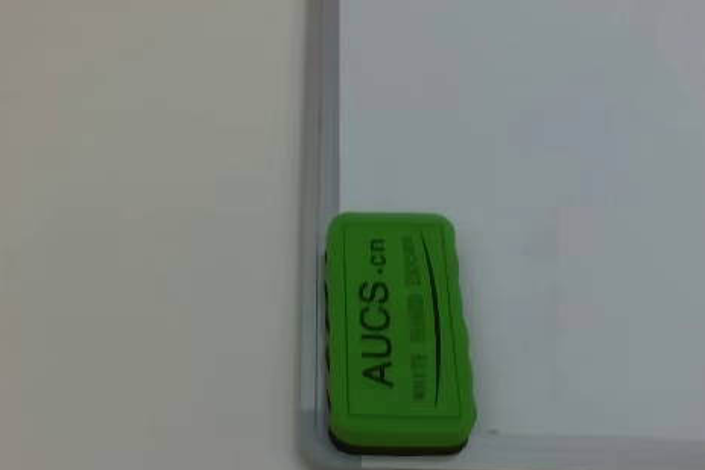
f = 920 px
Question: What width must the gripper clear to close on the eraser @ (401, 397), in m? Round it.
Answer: Approximately 0.06 m

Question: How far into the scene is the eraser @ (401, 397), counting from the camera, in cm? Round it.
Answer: Approximately 37 cm

